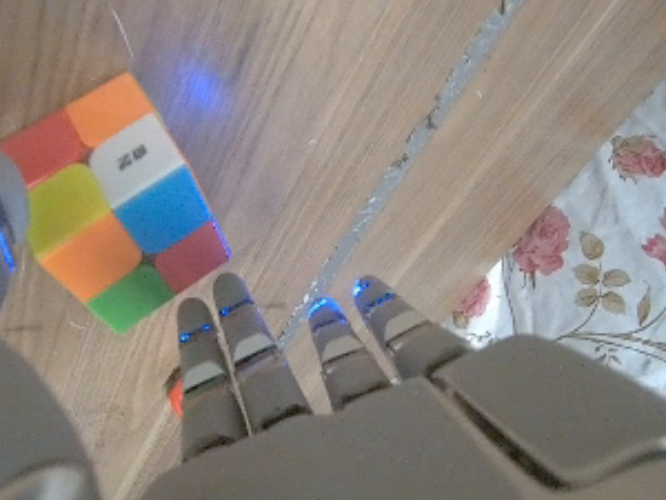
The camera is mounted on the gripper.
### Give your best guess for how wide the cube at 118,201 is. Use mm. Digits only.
48

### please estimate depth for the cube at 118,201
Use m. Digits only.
0.139

